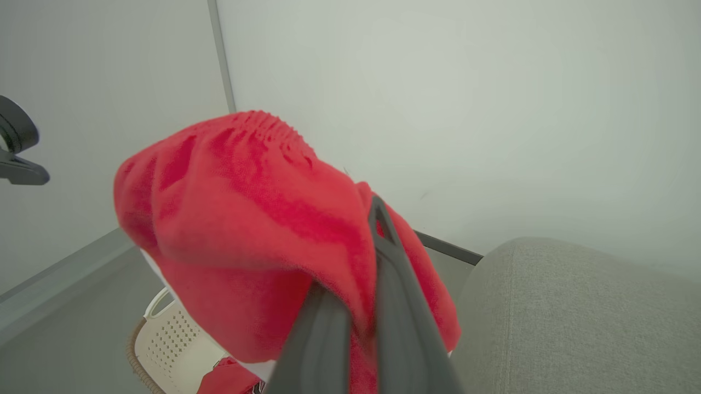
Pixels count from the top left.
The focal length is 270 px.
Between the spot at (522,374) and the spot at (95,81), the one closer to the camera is the spot at (522,374).
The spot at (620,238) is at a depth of 23.2 inches.
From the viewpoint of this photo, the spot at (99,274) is 28.4 inches away.
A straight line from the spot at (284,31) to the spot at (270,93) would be 7.7 inches long.
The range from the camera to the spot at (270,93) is 34.5 inches.
